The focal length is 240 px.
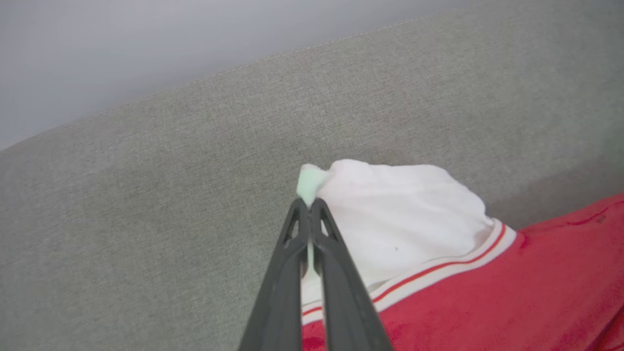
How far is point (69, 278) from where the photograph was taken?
0.171 meters

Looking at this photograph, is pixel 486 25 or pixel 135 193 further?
pixel 486 25

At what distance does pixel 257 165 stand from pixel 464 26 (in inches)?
10.37

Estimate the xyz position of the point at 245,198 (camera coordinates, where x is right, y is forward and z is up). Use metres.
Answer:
(-0.051, 0.192, -0.025)

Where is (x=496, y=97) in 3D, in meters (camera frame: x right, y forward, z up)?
(0.186, 0.229, 0.071)

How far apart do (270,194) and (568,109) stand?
0.322m

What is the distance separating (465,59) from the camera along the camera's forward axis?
0.236 meters

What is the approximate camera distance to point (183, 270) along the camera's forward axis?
0.179m

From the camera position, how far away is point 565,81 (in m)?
0.246

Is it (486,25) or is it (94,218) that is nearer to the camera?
(94,218)

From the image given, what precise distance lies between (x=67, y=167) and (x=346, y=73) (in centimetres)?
25.3

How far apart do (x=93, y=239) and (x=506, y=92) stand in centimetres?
39.3

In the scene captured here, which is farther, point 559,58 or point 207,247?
point 559,58

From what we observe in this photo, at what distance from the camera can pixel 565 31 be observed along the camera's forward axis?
0.870 feet

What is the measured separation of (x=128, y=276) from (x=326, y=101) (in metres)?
0.212

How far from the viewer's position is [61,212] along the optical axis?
0.181 meters

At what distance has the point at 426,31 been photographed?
0.793ft

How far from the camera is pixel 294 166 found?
199 mm

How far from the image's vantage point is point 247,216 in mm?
190

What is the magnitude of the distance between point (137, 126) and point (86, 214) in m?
0.080

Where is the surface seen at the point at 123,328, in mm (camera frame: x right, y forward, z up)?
(-136, 167, -118)
